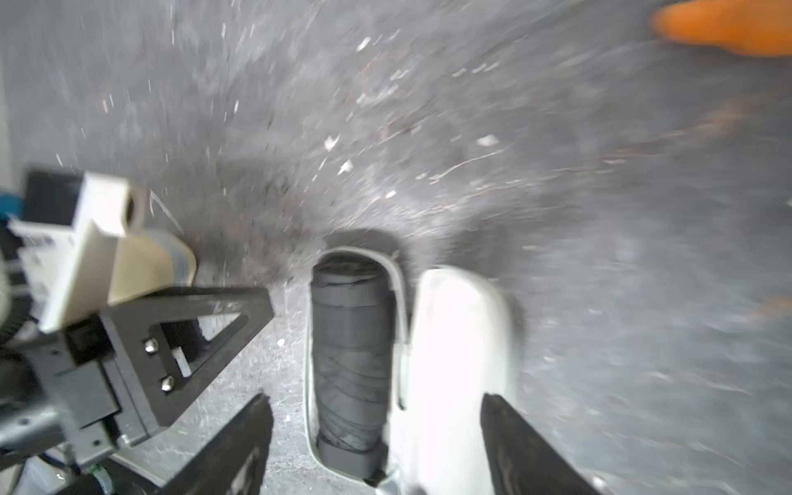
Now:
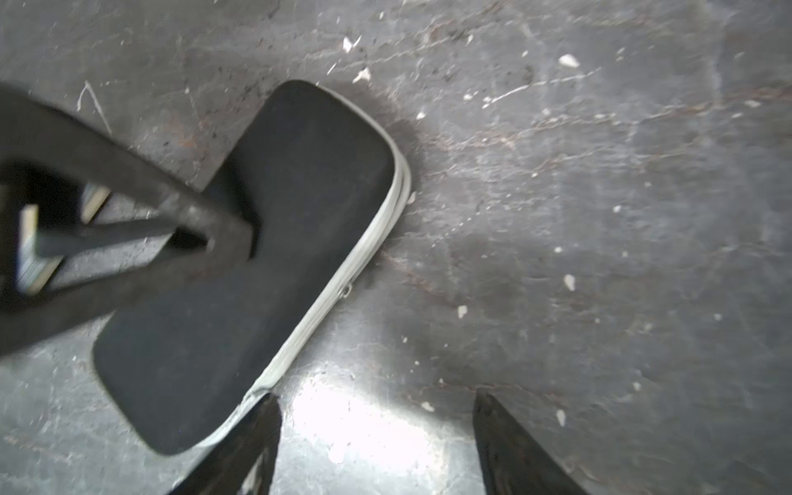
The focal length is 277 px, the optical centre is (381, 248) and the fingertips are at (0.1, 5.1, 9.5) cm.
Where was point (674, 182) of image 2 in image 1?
[563, 225]
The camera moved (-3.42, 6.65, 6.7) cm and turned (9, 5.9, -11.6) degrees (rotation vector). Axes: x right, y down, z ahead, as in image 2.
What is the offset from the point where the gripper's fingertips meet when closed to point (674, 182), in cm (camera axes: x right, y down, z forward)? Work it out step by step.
Same point in image 1: (563, 225)
Lens distortion: small
Corrected for the turn = (563, 225) rotated by (-9, -5.9, 11.6) degrees = (523, 301)
Parallax in x = 523 - 674 = -151 px
Pixels from centre = 523 - 381 = 142 px
Depth = (focal length * move right - pixels from centre * move ahead) / parallax = (277 * (-3.42) - 142 * 6.7) / (-151) = (-947.34 - 951.4) / (-151) = -1898.74 / (-151) = 12.6 cm
Right of the camera: about 13.3 cm
Down from the camera: about -2.8 cm
From the fingertips = (right, down, depth) - fingertips = (13.3, -2.8, 12.6) - (0.1, 5.1, 9.5) = (13.2, -7.9, 3.1) cm
Between the fingers? no
